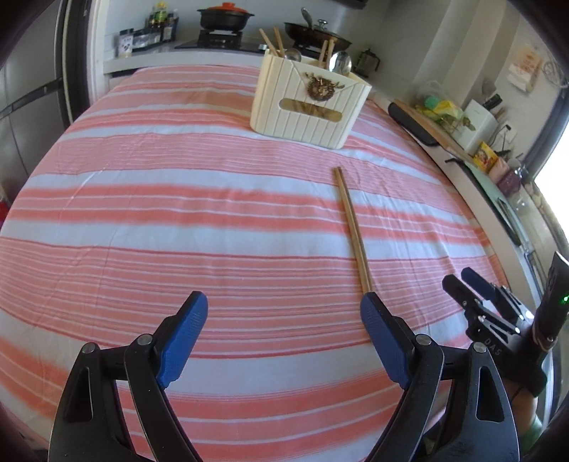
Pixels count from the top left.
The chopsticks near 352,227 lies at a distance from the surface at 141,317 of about 21.7 cm.
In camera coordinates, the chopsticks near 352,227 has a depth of 23.1 cm.
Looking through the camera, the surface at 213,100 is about 34.5 cm away.
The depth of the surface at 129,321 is 12.0 cm.
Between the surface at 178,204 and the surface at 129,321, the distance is 11.8 cm.
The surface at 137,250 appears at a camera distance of 15.4 cm.
